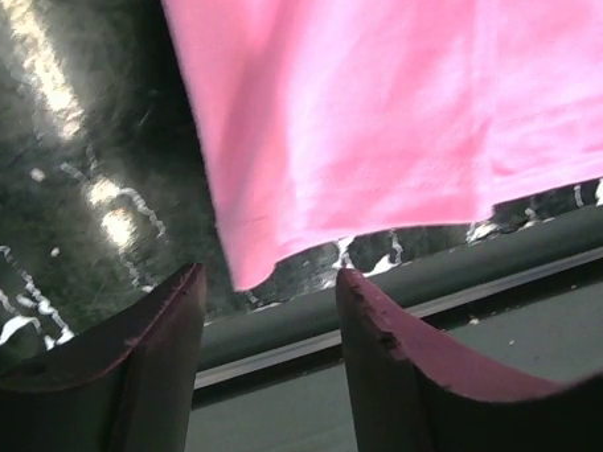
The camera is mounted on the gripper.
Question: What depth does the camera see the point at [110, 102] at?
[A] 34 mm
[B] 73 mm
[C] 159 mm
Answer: C

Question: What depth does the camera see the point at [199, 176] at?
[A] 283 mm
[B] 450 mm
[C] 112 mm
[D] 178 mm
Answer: D

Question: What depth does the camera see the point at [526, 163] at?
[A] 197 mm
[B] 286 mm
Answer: A

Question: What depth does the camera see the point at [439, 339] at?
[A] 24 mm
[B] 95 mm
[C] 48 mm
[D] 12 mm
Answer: B

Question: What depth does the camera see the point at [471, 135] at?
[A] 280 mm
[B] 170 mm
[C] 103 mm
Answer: B

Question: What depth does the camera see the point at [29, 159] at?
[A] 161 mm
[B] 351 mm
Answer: A

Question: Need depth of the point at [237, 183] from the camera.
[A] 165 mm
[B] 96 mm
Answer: A

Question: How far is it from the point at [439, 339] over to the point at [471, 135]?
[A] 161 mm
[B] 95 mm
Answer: B

